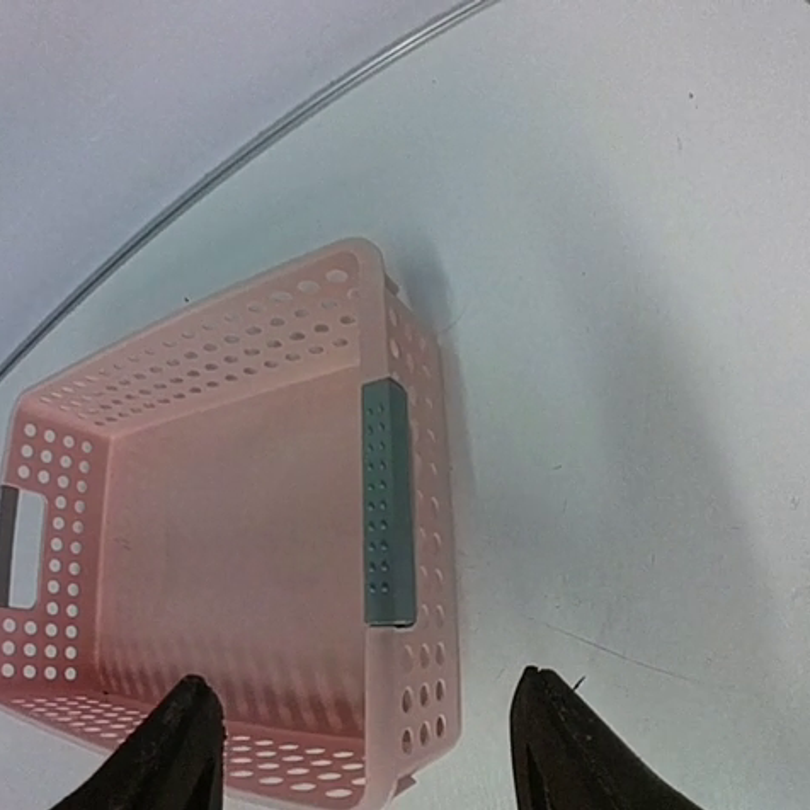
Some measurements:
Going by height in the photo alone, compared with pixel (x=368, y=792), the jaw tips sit higher.
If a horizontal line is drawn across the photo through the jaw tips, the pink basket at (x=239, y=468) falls above it.
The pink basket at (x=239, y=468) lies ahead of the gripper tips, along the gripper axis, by 22 cm.
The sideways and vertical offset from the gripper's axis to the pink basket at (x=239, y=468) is 7 cm left and 9 cm down.
